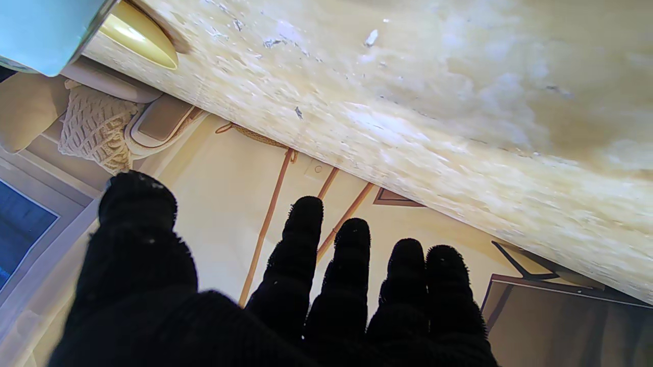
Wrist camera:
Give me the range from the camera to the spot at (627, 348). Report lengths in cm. 40.6 centimetres.
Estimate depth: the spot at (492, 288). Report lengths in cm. 44.1 centimetres.
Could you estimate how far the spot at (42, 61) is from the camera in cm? 11.5 centimetres.
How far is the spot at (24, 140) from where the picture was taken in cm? 59.7 centimetres.
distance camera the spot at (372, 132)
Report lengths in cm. 24.5 centimetres.
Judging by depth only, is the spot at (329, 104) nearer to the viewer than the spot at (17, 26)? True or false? False.
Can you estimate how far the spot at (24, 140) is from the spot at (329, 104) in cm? 75.7 centimetres.
